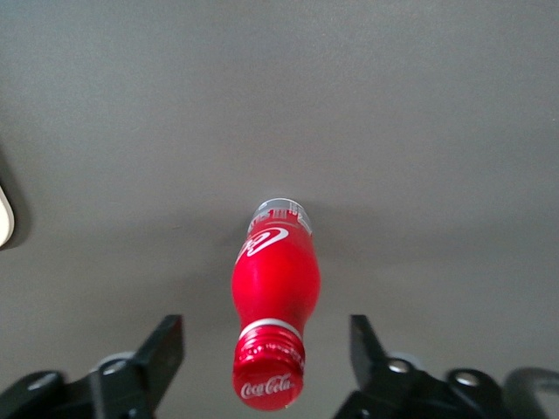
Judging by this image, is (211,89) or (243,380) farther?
(211,89)

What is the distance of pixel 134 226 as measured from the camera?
0.971 ft

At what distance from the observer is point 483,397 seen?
84 millimetres

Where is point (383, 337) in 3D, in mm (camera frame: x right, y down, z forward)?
(96, 122, 322)

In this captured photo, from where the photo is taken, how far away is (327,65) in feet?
0.862

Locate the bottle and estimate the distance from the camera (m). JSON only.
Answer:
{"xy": [275, 278], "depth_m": 0.155}

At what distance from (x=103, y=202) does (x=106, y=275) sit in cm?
7.0

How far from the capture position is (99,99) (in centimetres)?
26.9

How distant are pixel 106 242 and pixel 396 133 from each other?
26.8cm

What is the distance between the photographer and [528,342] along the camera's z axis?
0.323 m

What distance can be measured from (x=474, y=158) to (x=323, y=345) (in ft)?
0.711

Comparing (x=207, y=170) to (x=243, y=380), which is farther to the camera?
(x=207, y=170)

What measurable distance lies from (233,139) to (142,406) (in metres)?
0.219

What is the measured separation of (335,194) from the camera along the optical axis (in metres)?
0.288

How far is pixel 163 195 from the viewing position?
0.948 feet

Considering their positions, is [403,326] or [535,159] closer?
[535,159]

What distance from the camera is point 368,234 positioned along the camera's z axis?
0.972 feet

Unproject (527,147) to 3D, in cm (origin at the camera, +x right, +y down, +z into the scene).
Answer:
(20.3, -5.2, 27.7)
